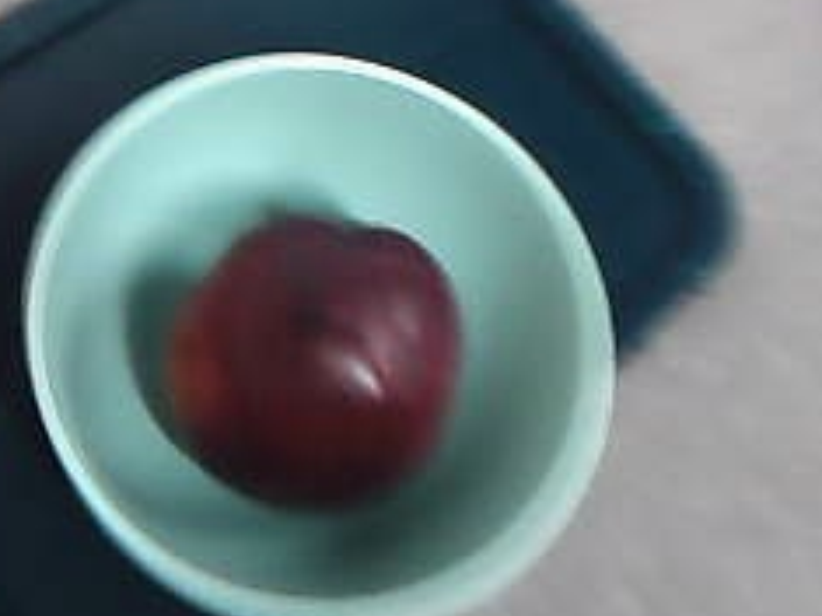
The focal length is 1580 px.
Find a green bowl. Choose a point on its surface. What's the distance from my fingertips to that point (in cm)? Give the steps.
Where the fingertips would meet: at (494, 464), depth ≈ 12.3 cm
Green bowl: at (239, 141), depth ≈ 36.5 cm
Forward = object depth - fingertip depth = 36.5 - 12.3 = 24.2 cm
Right of the fingertips ≈ -5.7 cm
Down from the fingertips ≈ -1.6 cm
Straight-line distance = √(forward² + right² + down²) = √(24.2² + (-5.7)² + (-1.6)²) = 24.9 cm
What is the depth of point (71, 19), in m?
0.40
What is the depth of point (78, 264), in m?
0.34
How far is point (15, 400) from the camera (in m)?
0.35
